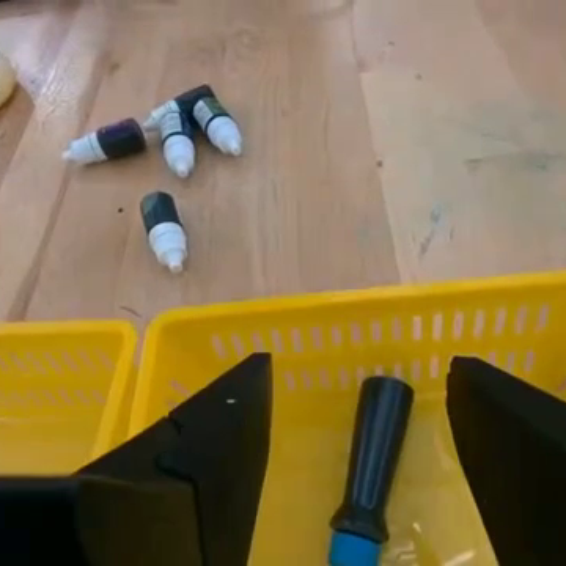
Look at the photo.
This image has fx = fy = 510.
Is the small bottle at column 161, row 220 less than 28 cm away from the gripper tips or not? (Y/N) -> Y
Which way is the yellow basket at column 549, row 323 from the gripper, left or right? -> Right
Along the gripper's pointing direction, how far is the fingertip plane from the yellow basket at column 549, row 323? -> 5.8 cm
